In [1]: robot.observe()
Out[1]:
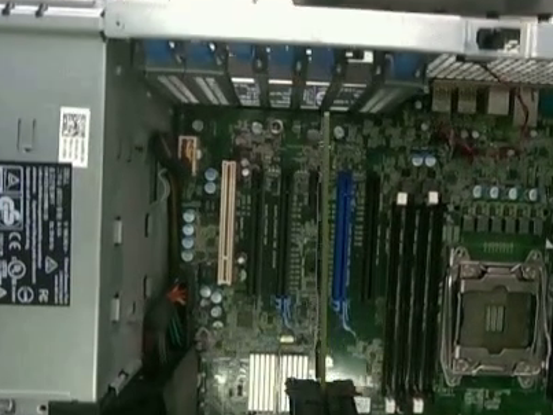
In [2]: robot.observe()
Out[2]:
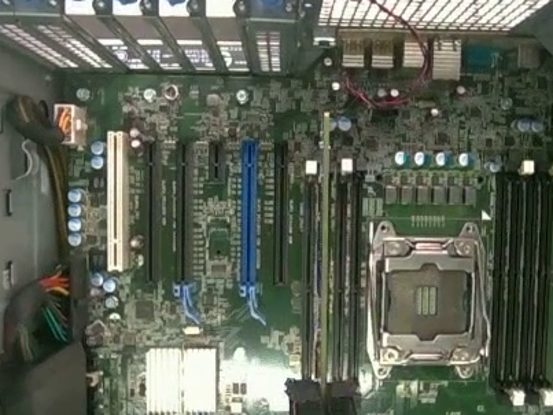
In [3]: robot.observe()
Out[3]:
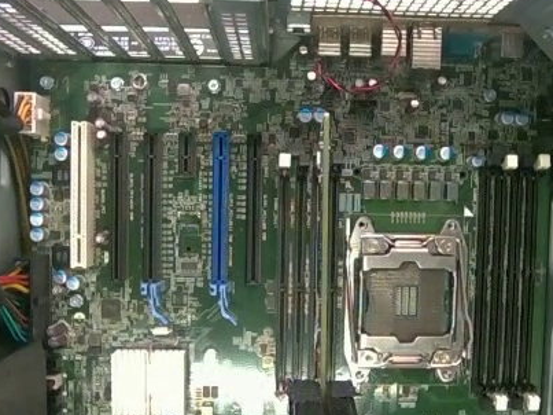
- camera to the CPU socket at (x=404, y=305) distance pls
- ~33.1 centimeters
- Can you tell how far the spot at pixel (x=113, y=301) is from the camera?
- ~33.3 centimeters
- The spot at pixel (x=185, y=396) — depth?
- ~33.2 centimeters
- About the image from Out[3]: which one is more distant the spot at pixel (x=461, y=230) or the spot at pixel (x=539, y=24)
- the spot at pixel (x=461, y=230)
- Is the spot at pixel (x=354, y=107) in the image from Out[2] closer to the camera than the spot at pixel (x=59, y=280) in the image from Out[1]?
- no
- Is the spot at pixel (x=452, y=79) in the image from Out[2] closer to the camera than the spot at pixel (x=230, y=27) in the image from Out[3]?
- no
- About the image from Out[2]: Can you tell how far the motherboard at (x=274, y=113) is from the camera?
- ~34.8 centimeters
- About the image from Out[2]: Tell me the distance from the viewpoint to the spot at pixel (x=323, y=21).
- ~30.3 centimeters
